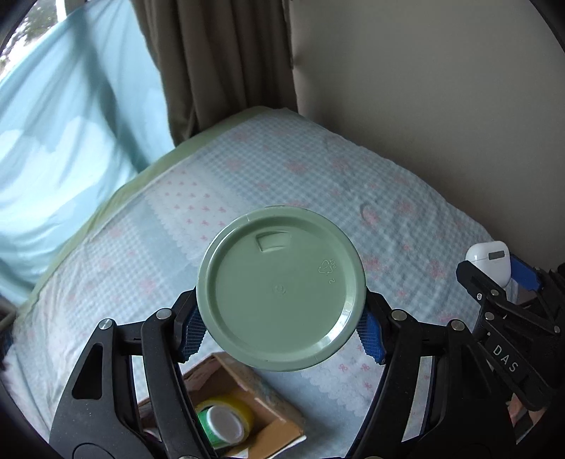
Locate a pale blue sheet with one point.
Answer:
(64,141)

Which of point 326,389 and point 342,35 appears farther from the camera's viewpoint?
point 342,35

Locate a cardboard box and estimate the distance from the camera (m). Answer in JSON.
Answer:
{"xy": [247, 399], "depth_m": 0.261}

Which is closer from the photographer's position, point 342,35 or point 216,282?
point 216,282

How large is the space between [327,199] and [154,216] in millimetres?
417

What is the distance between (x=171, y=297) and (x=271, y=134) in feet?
1.644

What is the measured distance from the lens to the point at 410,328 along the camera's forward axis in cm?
6.2

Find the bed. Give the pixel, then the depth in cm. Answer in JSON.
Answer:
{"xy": [318, 177], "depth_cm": 50.5}

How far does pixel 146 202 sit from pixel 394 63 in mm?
781

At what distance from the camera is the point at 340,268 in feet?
0.261

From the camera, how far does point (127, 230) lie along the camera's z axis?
45.1 cm

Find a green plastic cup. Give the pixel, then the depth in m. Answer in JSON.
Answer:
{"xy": [281, 288], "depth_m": 0.079}

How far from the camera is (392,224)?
0.427 meters

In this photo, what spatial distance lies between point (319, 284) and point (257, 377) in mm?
308

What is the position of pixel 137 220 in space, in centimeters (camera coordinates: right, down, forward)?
(-36.9, 1.3, 46.5)

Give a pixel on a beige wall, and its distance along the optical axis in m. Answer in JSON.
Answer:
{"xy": [441, 88], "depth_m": 0.384}

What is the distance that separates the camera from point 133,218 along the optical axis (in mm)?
468

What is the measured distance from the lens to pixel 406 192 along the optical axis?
0.468 m

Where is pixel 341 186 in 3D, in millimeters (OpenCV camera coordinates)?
(135, -66, 483)

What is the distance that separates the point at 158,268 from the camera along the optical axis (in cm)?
39.7

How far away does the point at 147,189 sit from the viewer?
513mm

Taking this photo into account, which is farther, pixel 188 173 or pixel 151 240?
pixel 188 173
